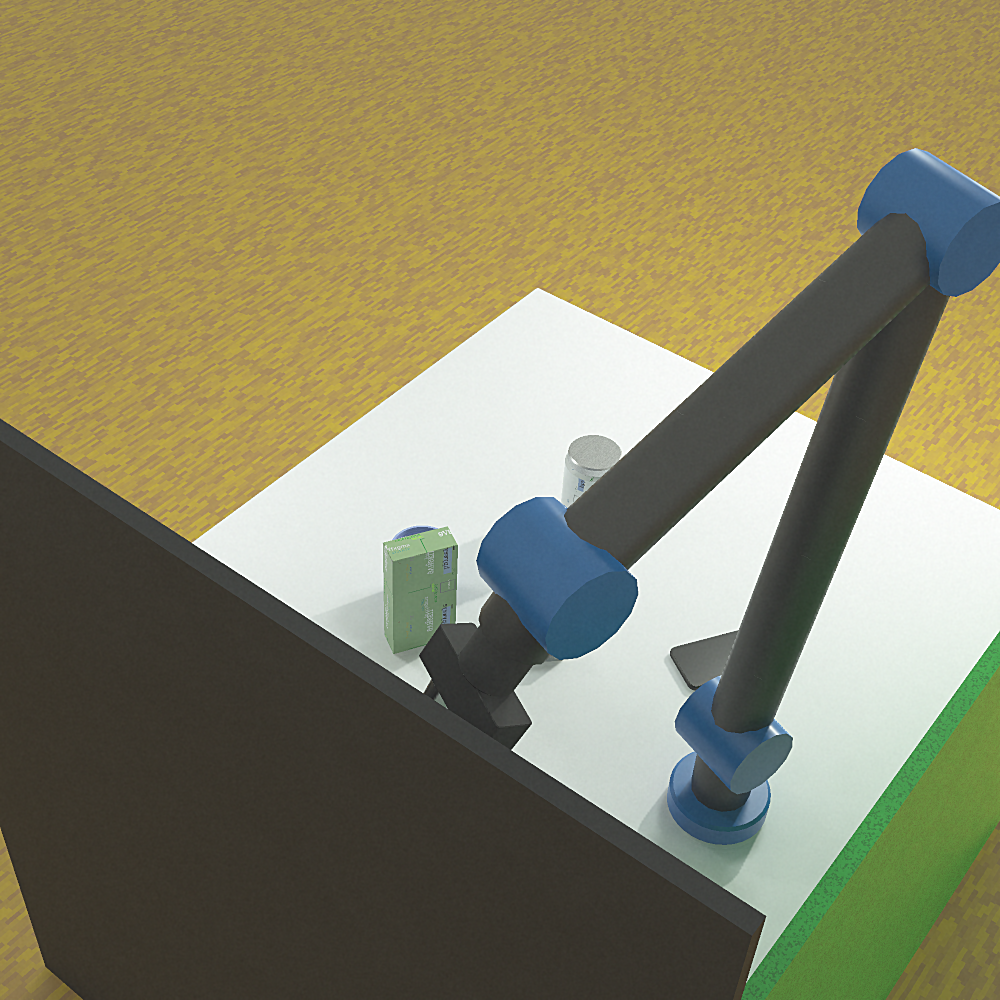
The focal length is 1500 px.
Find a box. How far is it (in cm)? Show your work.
Position in the image: (419, 587)
Edges: (384, 590), (456, 590)
Apparent size = 456 − 384 = 72 px
True size ≈ 9.6 cm
Distance from the camera = focal length × true size / apparent size = 1500 × 9.6 / 72 = 200.0 cm
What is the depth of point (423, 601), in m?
1.933
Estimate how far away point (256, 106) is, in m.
4.293
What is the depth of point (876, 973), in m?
2.001
